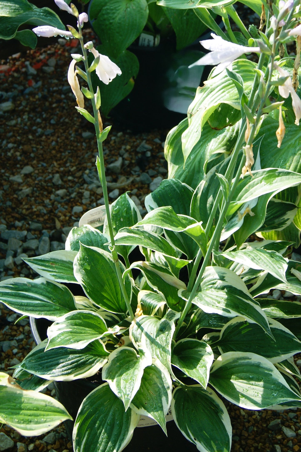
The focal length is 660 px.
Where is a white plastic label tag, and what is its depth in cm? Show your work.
Position in the image: (93, 217)
Opposite edges: (78, 224), (105, 211)
Span in the image = sqrt((105 - 78)**2 + (224 - 211)**2) = 30 px
True span ~ 6.1 cm
Distance = focal length * true span / span in the image = 660 * 6.1 / 30 = 134.2 cm
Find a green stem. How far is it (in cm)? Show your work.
Position in the image: (103, 180)
Opposite edges: (80, 29), (132, 318)
Span in the image = sqrt((132 - 80)**2 + (318 - 29)**2) = 294 px
True span ~ 45.0 cm
Distance = focal length * true span / span in the image = 660 * 45.0 / 294 = 101.0 cm
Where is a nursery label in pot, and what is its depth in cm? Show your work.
Position in the image: (152, 422)
Opposite edges: (138, 423), (172, 415)
Span in the image = sqrt((172 - 138)**2 + (423 - 415)**2) = 35 px
True span ~ 5.9 cm
Distance = focal length * true span / span in the image = 660 * 5.9 / 35 = 111.3 cm
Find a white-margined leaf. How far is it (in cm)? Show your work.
Position in the image: (227, 297)
Opposite edges: (201, 282), (269, 327)
Span in the image = sqrt((269 - 201)**2 + (327 - 282)**2) = 82 px
True span ~ 13.4 cm
Distance = focal length * true span / span in the image = 660 * 13.4 / 82 = 107.9 cm
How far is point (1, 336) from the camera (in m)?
1.581
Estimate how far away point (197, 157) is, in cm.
129.6
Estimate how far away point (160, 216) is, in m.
1.099
